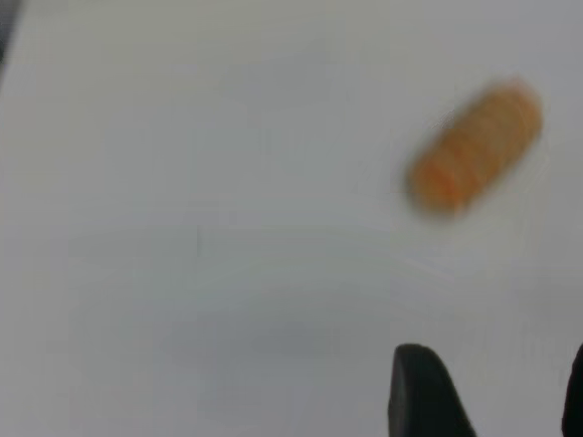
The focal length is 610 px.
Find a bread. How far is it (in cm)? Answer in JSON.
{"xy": [476, 147], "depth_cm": 50.7}
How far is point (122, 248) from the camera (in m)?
0.52
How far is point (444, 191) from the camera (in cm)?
49.6
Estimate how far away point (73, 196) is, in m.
0.55
